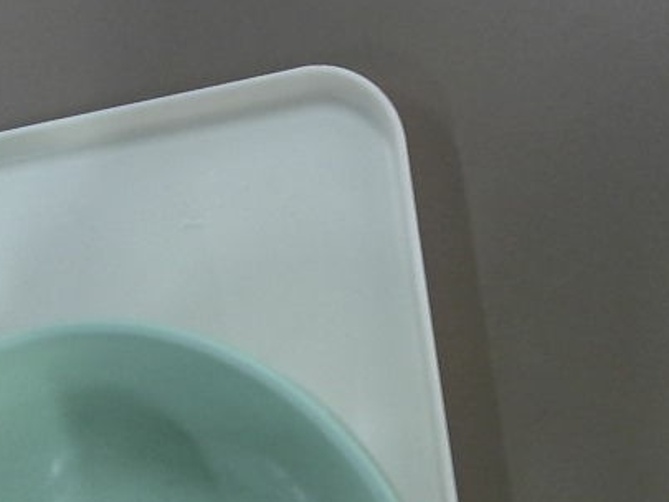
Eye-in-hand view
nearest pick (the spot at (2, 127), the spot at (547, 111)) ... The spot at (547, 111).
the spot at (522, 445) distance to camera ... 26.0 cm.
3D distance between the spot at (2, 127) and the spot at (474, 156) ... 20.4 cm.
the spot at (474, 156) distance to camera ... 27.2 cm.
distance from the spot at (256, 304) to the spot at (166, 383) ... 6.2 cm.
